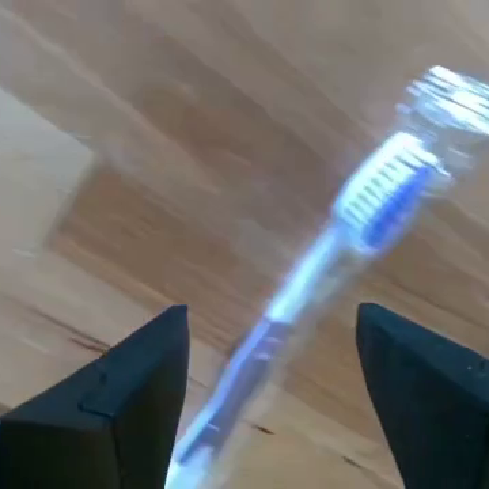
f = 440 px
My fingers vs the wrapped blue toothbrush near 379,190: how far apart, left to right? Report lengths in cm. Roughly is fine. right 3 cm
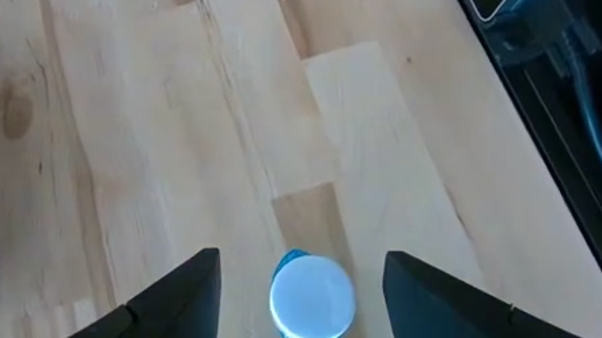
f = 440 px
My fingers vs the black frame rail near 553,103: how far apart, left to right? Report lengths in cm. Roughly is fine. right 14 cm
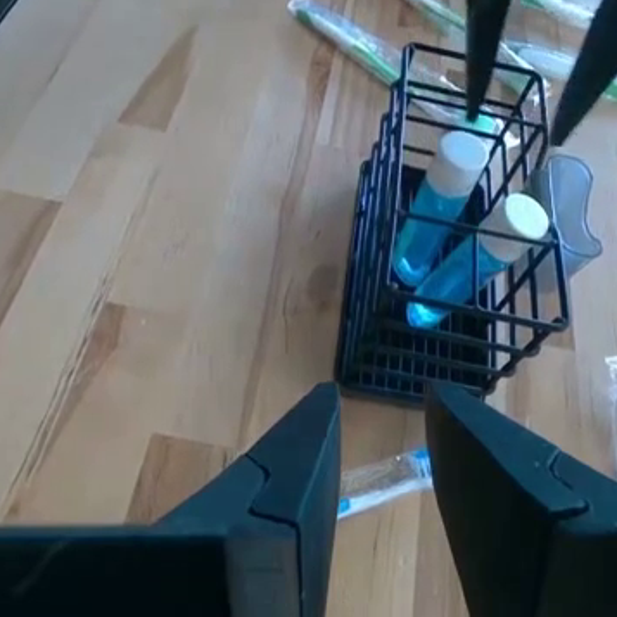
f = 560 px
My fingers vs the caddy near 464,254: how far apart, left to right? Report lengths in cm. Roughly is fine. right 5 cm
